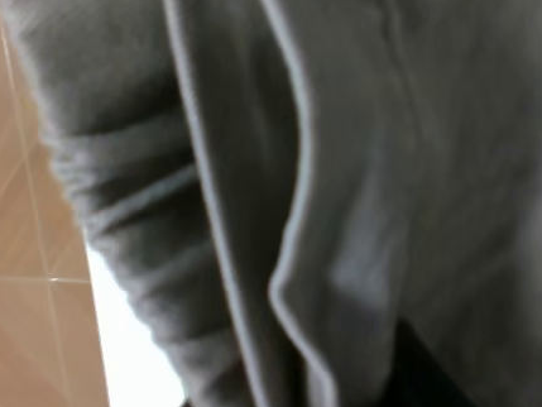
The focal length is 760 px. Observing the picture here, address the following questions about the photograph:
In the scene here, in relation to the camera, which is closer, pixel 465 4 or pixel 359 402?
pixel 359 402

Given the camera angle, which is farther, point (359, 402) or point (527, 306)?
point (527, 306)

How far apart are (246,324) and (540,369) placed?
0.249 ft

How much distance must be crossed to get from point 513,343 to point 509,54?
2.11 inches

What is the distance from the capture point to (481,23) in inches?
5.35

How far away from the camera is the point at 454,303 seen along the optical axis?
148 millimetres

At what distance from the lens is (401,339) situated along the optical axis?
11.4cm

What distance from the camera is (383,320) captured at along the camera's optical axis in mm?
103

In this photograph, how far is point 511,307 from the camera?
14.4cm

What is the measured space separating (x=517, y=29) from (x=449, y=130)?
0.069 feet

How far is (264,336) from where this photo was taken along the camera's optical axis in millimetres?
93

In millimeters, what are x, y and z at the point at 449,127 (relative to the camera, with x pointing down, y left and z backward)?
(-14, -33, -140)

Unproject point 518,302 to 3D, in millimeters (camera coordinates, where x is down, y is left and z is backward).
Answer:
(19, -46, -143)

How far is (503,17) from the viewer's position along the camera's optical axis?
0.135 meters

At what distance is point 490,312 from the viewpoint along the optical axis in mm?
146

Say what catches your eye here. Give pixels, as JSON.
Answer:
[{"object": "khaki jeans", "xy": [382, 139]}]

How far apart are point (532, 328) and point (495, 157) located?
0.107ft

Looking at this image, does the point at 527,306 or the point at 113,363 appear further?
the point at 113,363
